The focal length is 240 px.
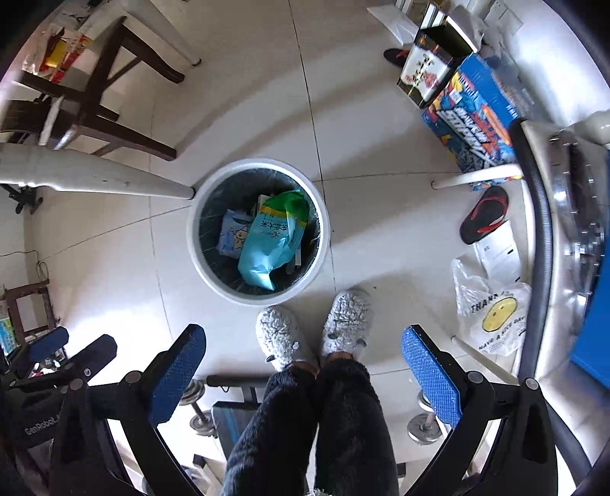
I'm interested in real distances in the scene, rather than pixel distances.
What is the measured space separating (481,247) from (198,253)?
748mm

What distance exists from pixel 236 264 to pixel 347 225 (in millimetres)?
313

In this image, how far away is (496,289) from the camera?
20.51 inches

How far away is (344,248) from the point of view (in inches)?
24.55

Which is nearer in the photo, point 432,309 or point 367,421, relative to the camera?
point 367,421

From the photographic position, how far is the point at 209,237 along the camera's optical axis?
429 millimetres

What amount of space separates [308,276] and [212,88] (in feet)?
2.453

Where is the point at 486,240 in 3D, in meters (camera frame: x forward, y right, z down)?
(0.554, 0.551, -0.057)

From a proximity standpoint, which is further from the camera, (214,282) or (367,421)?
(214,282)

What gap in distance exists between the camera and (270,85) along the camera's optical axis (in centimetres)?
59.1

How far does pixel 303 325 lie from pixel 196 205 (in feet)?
1.448

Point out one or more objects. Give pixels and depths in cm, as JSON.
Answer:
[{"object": "smaller pale-blue packet", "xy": [231, 235], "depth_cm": 44.2}, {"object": "round white bin", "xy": [198, 260], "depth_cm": 39.6}, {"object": "sandal", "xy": [484, 216], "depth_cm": 54.4}, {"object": "white table leg", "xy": [114, 179], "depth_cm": 33.4}, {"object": "plastic bag", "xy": [492, 309], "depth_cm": 48.7}]

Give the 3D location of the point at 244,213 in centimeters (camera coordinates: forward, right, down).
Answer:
(46.3, -12.4, -9.4)

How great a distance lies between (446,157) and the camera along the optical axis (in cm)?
55.8

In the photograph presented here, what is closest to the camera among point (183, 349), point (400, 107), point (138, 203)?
point (183, 349)

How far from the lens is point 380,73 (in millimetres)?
546

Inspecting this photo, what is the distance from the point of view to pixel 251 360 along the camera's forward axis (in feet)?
2.255

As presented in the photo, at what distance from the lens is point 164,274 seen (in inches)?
27.31
